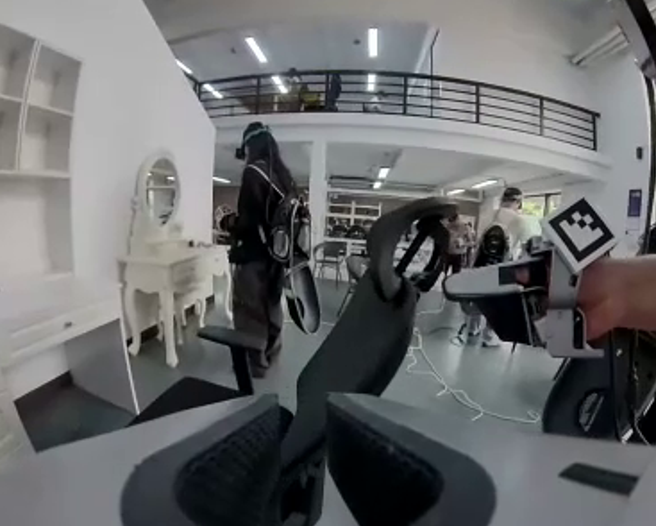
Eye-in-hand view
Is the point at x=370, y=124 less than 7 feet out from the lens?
no
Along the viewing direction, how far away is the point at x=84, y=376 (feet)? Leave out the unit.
4
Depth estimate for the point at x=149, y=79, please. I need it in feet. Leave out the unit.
5
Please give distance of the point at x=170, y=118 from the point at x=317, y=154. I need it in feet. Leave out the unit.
9
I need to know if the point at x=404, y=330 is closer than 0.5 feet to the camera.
no
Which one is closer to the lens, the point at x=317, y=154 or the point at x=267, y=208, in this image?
point at x=267, y=208
